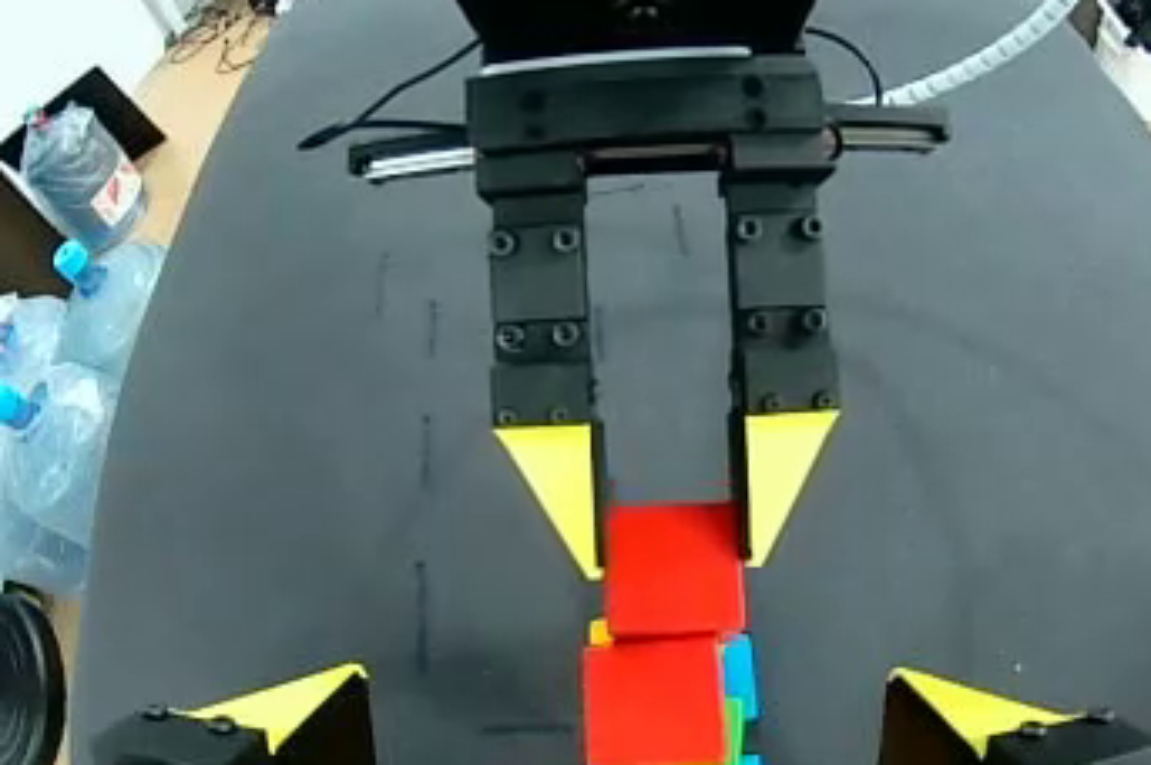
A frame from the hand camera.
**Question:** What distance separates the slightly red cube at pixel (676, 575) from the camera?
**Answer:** approximately 160 millimeters

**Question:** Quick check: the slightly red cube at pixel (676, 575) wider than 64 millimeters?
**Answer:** no

